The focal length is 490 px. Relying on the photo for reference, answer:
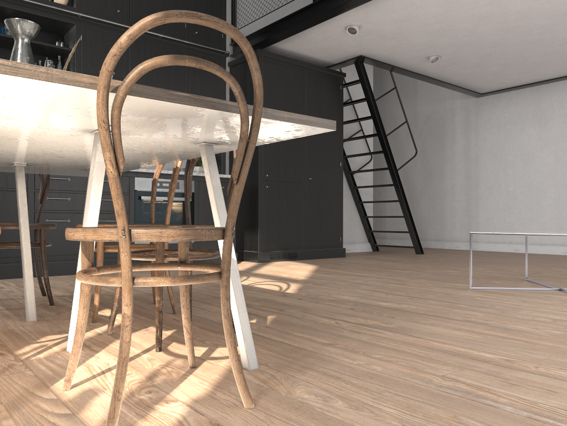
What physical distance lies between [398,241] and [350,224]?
213 cm

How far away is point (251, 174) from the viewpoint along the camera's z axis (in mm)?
5580

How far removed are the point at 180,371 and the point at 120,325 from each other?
30.3 inches

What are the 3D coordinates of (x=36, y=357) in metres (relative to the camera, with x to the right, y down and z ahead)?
(-0.84, 0.48, 1.68)

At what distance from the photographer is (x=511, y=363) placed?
1632 mm

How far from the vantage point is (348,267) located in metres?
4.99

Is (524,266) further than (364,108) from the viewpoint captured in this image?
No

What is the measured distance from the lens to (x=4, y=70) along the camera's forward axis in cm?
95

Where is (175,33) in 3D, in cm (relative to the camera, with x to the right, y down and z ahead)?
(-111, -189, 505)

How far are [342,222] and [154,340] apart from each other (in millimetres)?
4588

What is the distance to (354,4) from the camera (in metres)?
4.50

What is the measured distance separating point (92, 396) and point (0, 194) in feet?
10.3

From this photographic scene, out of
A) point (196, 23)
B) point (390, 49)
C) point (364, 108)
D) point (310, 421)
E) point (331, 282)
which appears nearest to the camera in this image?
point (196, 23)

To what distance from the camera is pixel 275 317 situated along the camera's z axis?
2396 mm

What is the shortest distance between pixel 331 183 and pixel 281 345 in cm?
448

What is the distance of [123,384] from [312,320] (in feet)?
4.36

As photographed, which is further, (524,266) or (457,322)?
(524,266)

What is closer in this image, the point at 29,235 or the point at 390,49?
the point at 29,235

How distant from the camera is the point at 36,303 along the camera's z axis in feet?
9.11

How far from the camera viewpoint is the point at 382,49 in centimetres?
570

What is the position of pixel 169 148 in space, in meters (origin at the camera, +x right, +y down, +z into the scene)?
(-0.45, -0.27, 1.91)

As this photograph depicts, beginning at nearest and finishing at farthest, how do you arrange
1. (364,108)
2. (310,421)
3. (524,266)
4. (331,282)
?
(310,421) < (331,282) < (524,266) < (364,108)

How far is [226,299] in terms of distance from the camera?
1.23m
